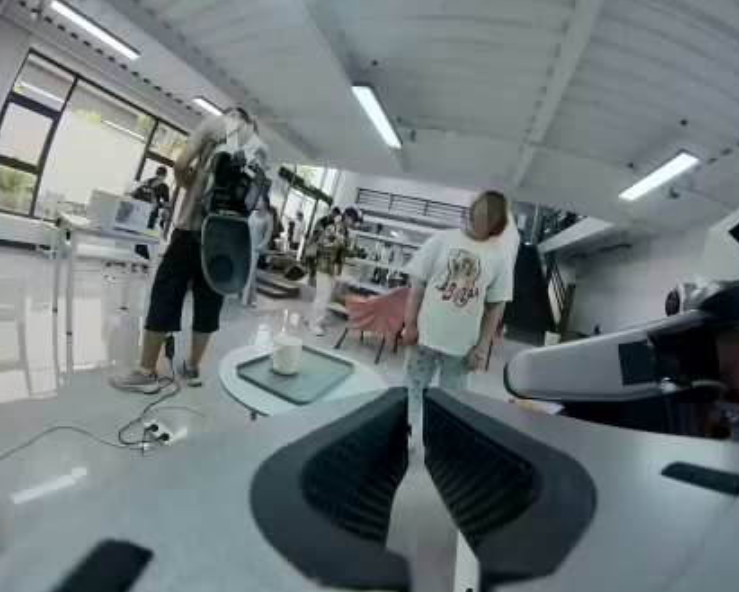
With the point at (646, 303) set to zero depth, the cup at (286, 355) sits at -2.68 meters.
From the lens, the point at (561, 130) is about 2.06 meters away.
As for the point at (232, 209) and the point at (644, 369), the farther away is the point at (232, 209).
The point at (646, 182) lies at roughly 1.62 meters from the camera.
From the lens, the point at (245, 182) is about 1.39 meters away.
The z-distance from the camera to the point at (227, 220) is 1.44 meters.
